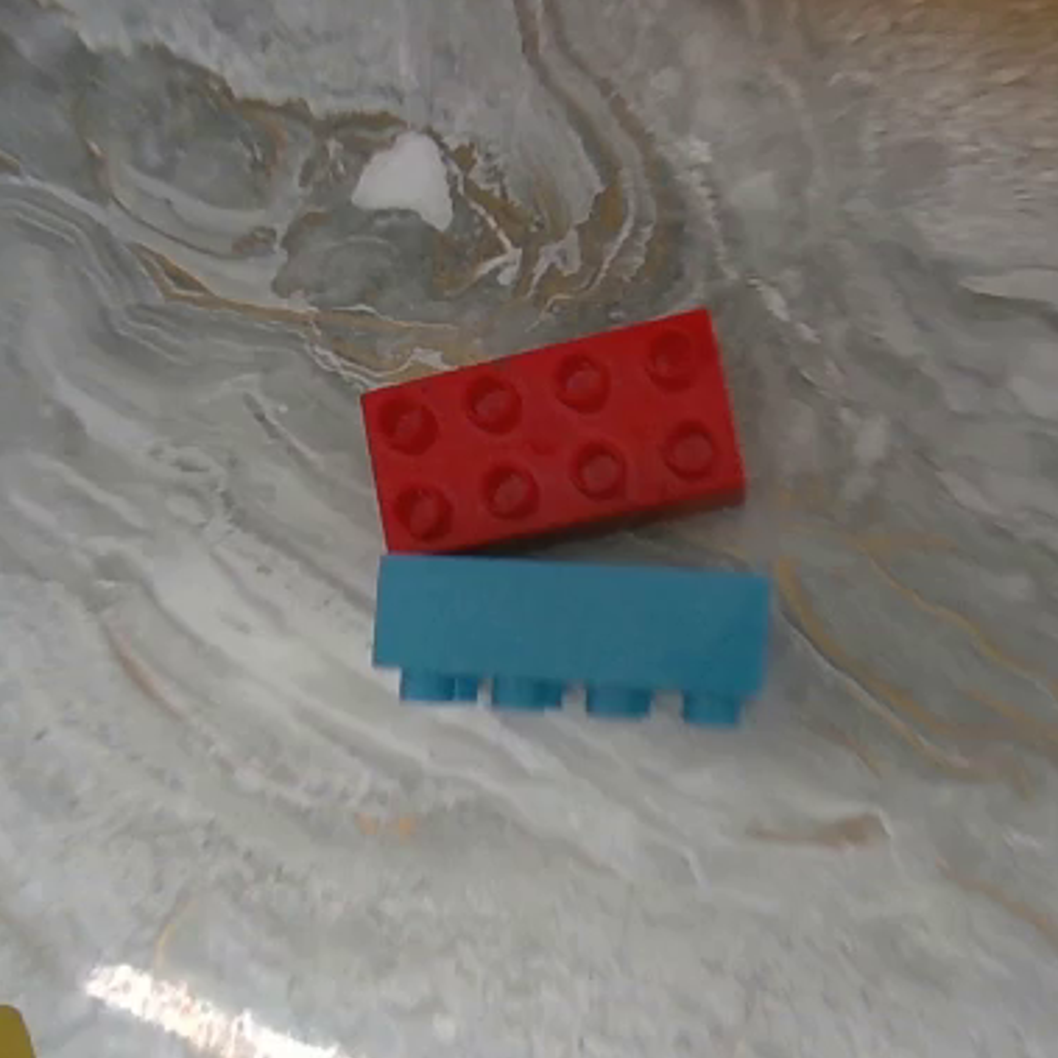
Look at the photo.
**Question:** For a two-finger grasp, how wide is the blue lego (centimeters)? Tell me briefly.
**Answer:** About 2.1 centimeters.

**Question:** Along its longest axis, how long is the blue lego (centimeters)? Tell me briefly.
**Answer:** around 6.2 centimeters

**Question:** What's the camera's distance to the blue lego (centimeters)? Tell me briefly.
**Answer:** 17.6 centimeters.

